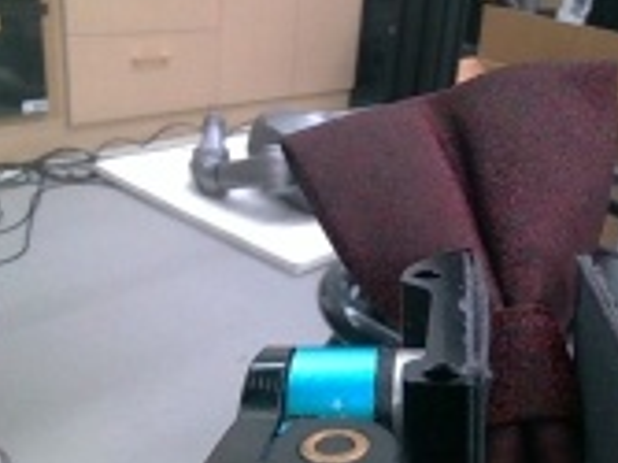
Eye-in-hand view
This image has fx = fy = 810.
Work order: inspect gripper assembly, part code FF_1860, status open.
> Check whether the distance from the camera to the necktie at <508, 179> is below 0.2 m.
yes
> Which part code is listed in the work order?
FF_1860
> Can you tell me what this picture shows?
A black gripper with a bright blue part holds dark red fabric gathered like a bow, with a grey metallic device on a white board, cables and wooden drawers behind it.
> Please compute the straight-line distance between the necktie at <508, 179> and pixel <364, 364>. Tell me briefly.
Looks like 0.06 m.
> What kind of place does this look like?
An indoor room, perhaps a lab or workshop
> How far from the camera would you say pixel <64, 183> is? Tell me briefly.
Close to 2.50 m.
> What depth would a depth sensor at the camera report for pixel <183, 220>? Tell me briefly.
About 2.31 m.
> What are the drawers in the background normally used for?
They are normally used for storing things.
